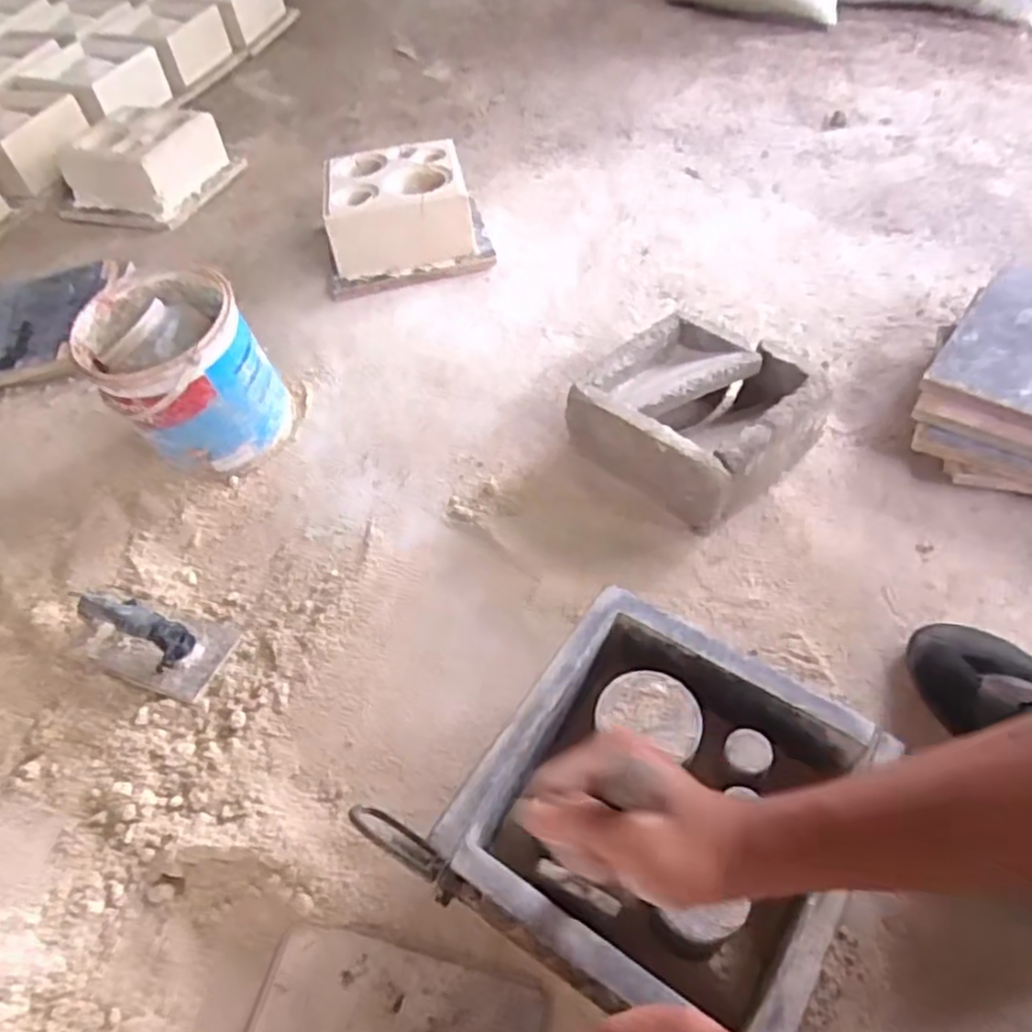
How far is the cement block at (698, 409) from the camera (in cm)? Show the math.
Edges: (613, 351), (788, 471)
True span ≈ 23.5 cm
Span in pixels = √((788 - 613)² + (471 - 351)²) = 212 px
Focal length ≈ 730 px
Depth = focal length × true span / span in pixels = 730 × 23.5 / 212 = 80.9 cm
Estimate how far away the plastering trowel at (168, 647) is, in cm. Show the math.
Edges: (77, 596), (238, 642)
True span ≈ 16.7 cm
Span in pixels = √((238 - 77)² + (642 - 596)²) = 167 px
Depth = focal length × true span / span in pixels = 730 × 16.7 / 167 = 73.0 cm
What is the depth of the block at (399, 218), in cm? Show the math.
Edges: (323, 221), (469, 196)
True span ≈ 21.9 cm
Span in pixels = √((469 - 323)² + (221 - 196)²) = 148 px
Depth = focal length × true span / span in pixels = 730 × 21.9 / 148 = 108.0 cm
